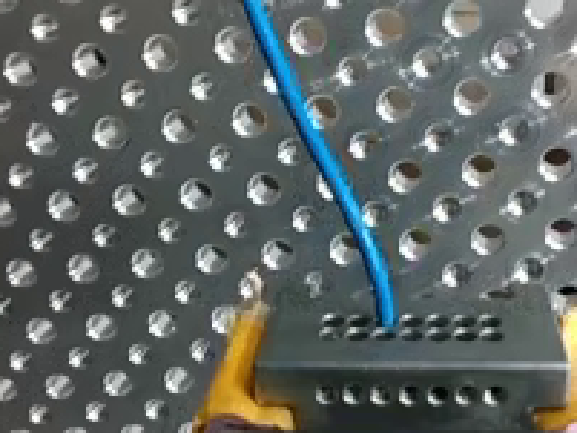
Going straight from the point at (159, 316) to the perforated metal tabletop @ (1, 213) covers 5 cm.
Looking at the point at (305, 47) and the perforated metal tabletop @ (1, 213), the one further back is the perforated metal tabletop @ (1, 213).
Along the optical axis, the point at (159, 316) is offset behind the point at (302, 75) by 4 cm.
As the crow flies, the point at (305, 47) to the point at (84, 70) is 6 cm.
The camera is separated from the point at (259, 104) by 23 cm.
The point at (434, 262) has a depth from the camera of 24 cm.
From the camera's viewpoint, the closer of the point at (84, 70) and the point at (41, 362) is the point at (84, 70).
